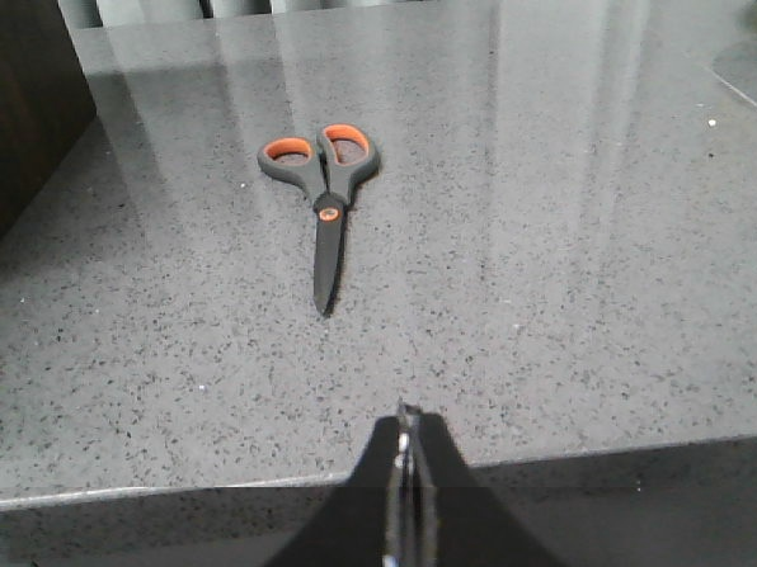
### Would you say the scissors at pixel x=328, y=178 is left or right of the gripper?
Left

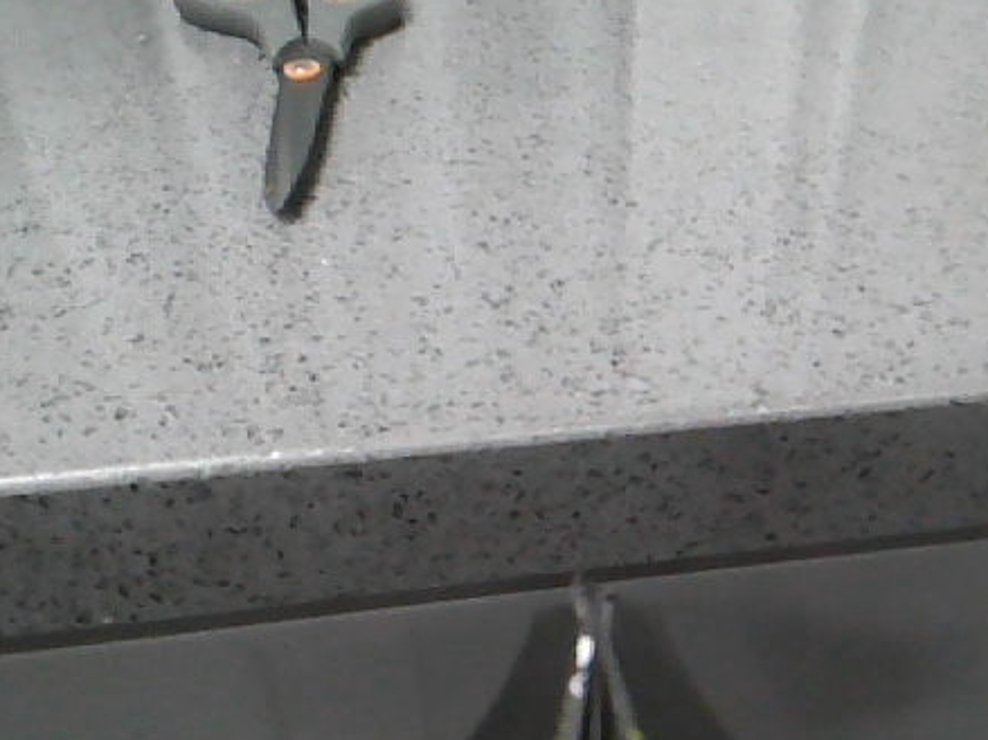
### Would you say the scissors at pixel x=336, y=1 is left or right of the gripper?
Left

